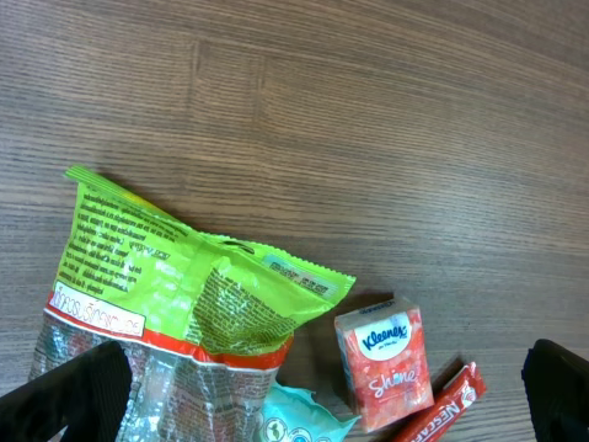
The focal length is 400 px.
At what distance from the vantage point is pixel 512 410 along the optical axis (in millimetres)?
321

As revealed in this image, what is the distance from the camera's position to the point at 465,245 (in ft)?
0.939

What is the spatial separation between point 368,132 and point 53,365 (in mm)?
211

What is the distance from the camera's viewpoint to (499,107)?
28.2 cm

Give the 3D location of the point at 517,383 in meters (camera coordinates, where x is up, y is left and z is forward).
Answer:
(-0.137, -0.187, 0.318)

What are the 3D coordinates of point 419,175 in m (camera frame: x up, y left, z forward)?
(0.031, -0.087, 0.268)

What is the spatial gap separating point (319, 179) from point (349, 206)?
2.7 centimetres

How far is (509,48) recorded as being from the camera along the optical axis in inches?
10.99

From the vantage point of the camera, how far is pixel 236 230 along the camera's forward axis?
237 mm

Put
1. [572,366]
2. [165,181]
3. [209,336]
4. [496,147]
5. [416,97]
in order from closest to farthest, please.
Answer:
[572,366] → [209,336] → [165,181] → [416,97] → [496,147]

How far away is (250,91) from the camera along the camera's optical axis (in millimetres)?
230

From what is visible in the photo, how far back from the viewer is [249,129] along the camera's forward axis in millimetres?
232

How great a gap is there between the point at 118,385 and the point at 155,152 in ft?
0.489

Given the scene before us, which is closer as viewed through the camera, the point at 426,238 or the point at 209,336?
the point at 209,336

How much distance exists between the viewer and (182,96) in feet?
0.722

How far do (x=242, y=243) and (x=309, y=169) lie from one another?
72mm

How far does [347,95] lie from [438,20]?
0.283 feet

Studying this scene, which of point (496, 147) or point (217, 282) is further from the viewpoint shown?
point (496, 147)

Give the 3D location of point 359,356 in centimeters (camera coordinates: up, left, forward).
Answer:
(-8.2, -4.0, 23.8)

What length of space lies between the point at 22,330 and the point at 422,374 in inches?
8.91

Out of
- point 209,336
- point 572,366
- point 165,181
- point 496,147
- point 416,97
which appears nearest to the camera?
point 572,366

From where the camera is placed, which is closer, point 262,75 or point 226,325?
point 226,325

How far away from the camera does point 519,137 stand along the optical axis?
291mm
